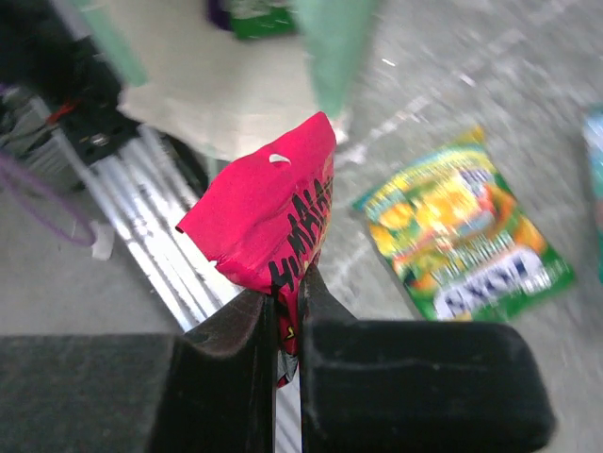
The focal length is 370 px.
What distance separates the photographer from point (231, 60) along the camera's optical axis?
345 millimetres

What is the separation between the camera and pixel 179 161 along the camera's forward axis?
37.5 cm

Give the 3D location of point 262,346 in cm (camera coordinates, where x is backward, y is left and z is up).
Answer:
(-9.1, 1.1, -3.0)

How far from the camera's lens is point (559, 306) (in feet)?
1.096

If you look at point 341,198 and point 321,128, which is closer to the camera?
point 321,128

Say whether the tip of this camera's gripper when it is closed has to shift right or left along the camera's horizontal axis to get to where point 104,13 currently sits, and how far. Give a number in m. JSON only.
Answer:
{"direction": "left", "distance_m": 0.120}

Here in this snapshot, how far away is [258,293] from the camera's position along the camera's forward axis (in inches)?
4.17

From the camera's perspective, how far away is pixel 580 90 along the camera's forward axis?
1.098 ft

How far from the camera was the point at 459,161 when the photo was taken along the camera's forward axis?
1.044ft

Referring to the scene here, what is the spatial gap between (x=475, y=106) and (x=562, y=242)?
14.8cm

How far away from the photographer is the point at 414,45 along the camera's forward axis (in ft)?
1.150

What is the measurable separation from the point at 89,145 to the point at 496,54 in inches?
16.05

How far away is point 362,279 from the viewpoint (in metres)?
0.353

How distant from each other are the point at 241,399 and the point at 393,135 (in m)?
0.324

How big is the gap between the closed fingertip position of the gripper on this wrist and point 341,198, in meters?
0.214

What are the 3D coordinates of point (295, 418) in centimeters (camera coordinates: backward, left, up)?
(-35.6, 1.3, -18.8)

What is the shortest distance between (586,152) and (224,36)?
0.351 metres

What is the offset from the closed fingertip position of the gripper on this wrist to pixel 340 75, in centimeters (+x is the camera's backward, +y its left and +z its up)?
(-7.7, -2.3, 10.8)

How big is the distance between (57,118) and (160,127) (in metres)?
0.179

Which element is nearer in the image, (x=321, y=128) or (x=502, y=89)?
(x=321, y=128)

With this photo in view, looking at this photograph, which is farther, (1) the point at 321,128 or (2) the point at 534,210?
(2) the point at 534,210

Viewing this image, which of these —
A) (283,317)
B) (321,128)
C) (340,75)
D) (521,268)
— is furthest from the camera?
(521,268)

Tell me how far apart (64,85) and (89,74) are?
2.6cm

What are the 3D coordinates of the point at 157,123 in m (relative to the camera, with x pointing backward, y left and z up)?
(-0.278, 0.114, 0.076)

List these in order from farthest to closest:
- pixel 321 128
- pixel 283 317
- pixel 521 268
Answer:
pixel 521 268 → pixel 321 128 → pixel 283 317

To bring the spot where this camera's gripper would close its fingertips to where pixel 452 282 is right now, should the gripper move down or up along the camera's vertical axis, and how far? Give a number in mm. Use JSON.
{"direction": "down", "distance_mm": 33}

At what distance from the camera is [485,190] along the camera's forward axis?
1.022 ft
